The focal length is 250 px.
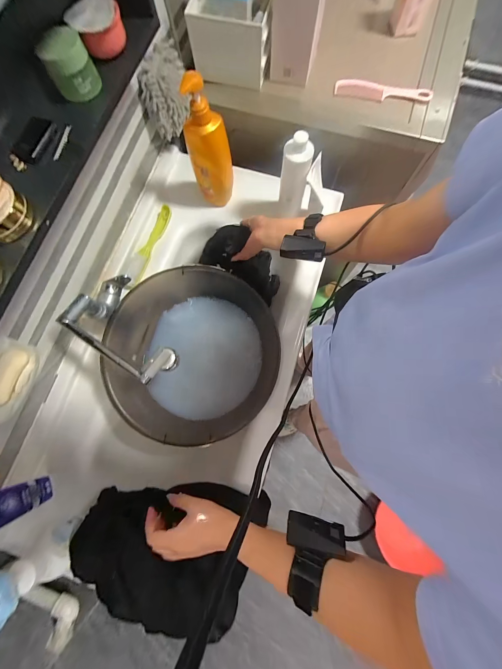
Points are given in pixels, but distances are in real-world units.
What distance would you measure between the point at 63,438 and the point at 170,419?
235mm

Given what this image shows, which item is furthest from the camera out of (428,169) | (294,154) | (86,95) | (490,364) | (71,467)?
(428,169)

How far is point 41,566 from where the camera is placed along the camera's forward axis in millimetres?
402

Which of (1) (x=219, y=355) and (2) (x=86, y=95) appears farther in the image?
(1) (x=219, y=355)

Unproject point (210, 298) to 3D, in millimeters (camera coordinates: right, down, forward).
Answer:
(-106, -95, 660)

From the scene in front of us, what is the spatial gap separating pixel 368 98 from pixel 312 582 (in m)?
0.902

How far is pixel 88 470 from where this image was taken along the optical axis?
1.819 ft

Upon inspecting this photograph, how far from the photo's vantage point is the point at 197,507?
0.368 meters

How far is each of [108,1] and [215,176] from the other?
27.0 cm

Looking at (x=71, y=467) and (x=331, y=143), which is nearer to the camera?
(x=71, y=467)

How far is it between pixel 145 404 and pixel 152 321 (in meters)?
0.205

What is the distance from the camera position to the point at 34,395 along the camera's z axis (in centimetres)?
52.3

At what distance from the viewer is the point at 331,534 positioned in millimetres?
300

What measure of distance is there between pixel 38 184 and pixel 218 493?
61.5 cm

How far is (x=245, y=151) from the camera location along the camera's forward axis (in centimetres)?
70.3

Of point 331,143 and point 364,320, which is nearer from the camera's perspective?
point 364,320

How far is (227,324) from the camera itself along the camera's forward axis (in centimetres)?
63.5

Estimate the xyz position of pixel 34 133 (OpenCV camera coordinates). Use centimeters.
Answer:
(-30.6, -28.5, 35.2)

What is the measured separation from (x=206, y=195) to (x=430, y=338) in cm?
61.7

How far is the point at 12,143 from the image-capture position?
344mm

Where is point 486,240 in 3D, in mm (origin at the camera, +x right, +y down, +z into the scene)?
(182, -73, 192)

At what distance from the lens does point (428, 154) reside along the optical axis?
0.573 meters

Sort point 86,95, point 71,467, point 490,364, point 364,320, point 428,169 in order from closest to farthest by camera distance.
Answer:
point 490,364, point 364,320, point 86,95, point 71,467, point 428,169
